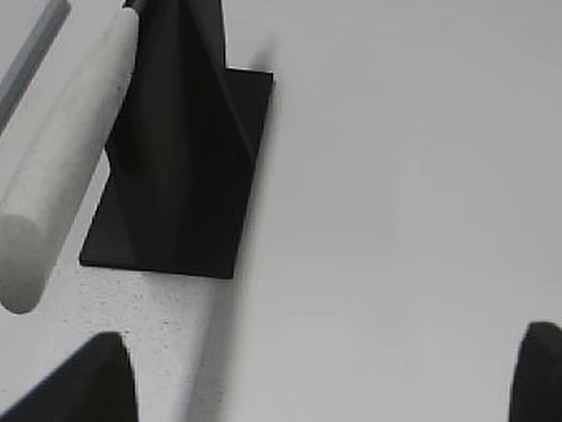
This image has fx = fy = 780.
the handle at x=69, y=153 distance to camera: 258 mm
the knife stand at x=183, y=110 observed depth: 390 mm
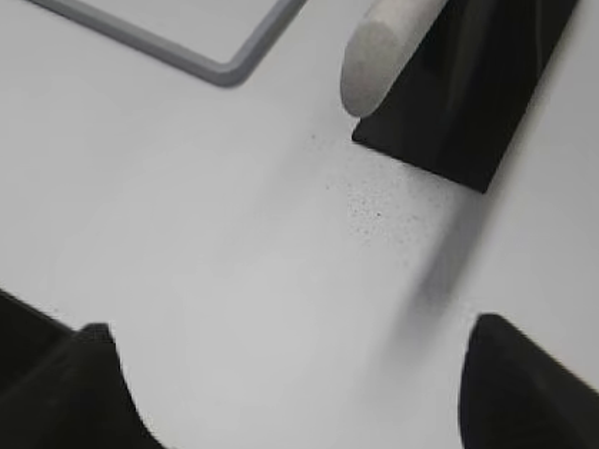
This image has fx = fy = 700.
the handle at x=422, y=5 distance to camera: 238 mm
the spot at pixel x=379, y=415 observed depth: 317 mm
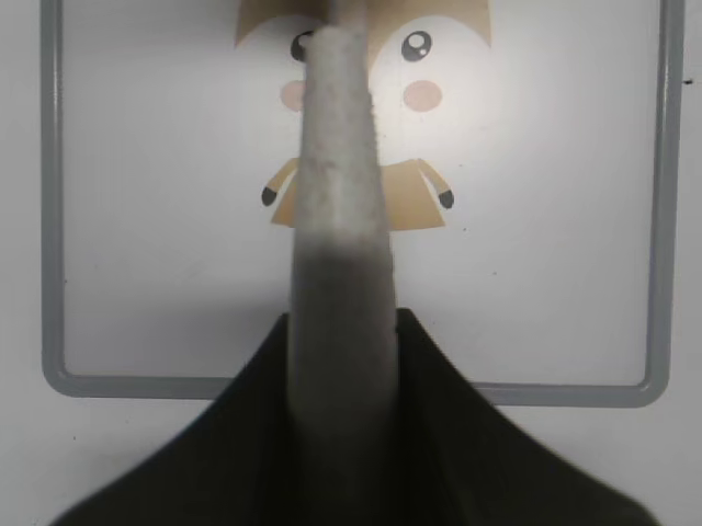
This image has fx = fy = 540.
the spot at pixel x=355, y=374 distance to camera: 93 mm
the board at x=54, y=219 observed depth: 199 mm
